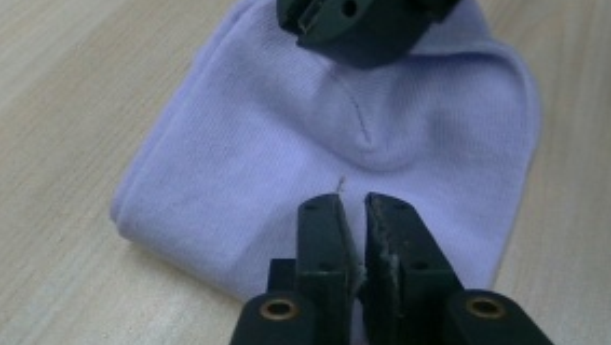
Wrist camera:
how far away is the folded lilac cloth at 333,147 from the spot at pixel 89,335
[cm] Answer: 7.2
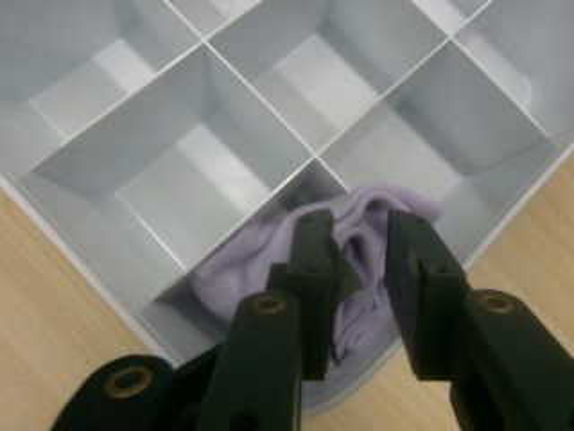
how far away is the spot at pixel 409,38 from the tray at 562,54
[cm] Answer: 9.0
